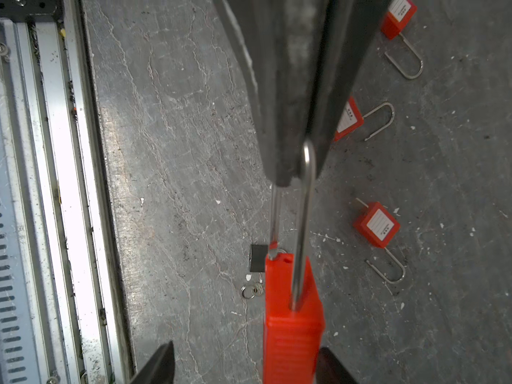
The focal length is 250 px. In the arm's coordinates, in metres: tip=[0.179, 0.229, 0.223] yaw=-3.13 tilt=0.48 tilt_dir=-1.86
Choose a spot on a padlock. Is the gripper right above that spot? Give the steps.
Padlock: pixel (294, 318)
Going straight down, the gripper lands at: (215, 259)
Error right in the picture ≈ 0.016 m
Error up in the picture ≈ 0.018 m, after correcting for the viewing angle (in raw pixels, the point is below the landing spot)
Picture right, in the arm's axes = (cos(yaw), sin(yaw)) = (cos(-3.13), sin(-3.13)) = (-1.000, -0.012)
Picture up, in the arm's axes = (-sin(yaw), cos(yaw)) = (0.012, -1.000)
Move = error right * picture right + error up * picture up = 0.016 * (-1.000, -0.012) + 0.018 * (0.012, -1.000) = (-0.016, -0.018) m
New position = tip + move = (0.179, 0.229) + (-0.016, -0.018) = (0.163, 0.211) m
Distance to move = sqrt((-0.016)^2 + (-0.018)^2) = 0.024 m
Lined up (within 0.02 m)? 0.024 >= 0.02, so no
